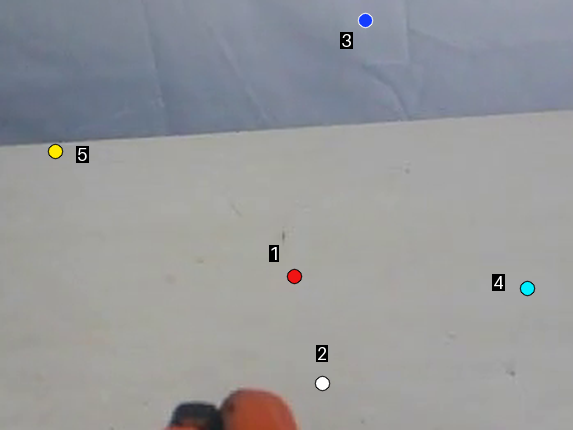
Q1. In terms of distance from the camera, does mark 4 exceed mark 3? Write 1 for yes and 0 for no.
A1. 0

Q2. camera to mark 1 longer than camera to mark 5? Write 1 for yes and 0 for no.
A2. 0

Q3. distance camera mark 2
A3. 40.1 cm

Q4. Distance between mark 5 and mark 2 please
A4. 39.4 cm

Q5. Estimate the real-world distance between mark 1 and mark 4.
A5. 13.0 cm

